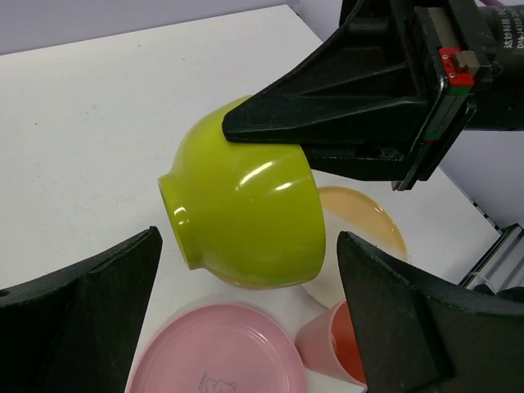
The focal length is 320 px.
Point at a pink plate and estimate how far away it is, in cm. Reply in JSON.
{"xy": [218, 360], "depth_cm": 37.6}
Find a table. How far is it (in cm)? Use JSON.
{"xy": [81, 98], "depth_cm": 49.6}
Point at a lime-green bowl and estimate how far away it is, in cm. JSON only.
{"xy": [246, 213], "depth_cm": 13.5}
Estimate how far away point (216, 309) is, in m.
0.390
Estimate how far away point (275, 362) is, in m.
0.390
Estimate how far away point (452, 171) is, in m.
0.679
